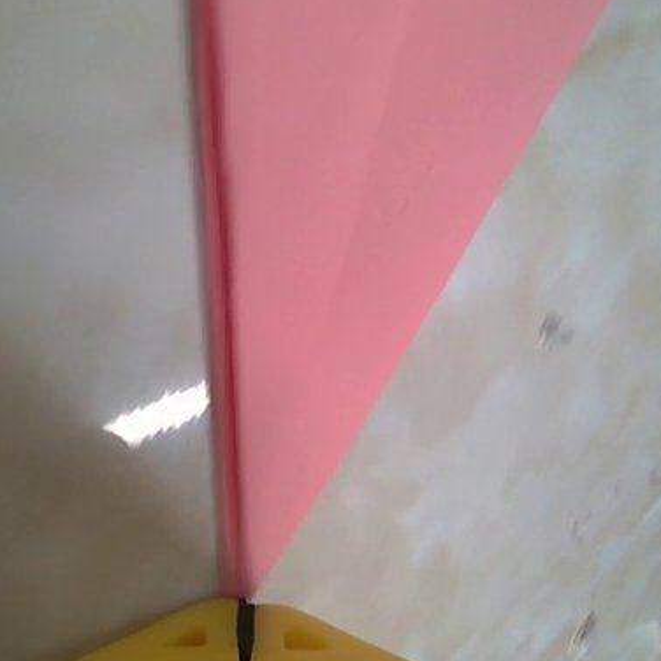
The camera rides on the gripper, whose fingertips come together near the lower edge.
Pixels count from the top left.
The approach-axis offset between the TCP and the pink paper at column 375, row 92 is 2.3 centimetres.
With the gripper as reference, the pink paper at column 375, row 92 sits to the right.
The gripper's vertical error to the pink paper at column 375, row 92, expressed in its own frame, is 6.8 centimetres up.
